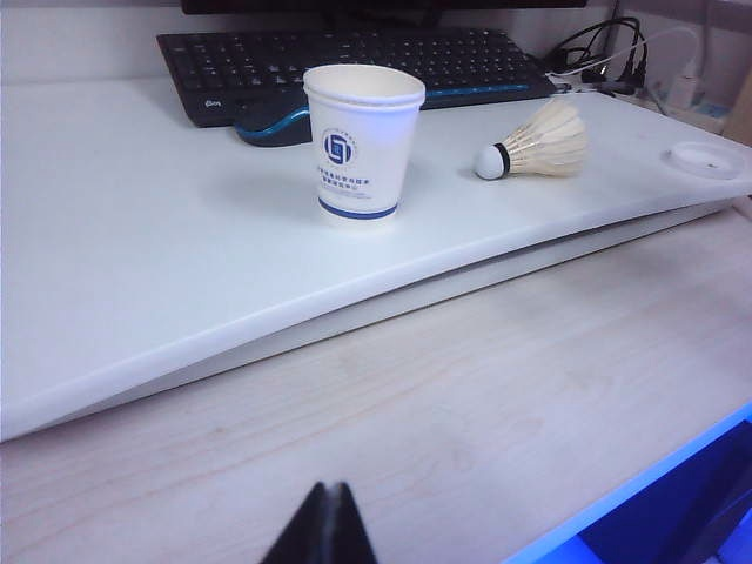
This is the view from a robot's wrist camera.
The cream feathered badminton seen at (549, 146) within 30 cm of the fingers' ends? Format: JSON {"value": false}
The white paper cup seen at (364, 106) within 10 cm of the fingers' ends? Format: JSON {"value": false}
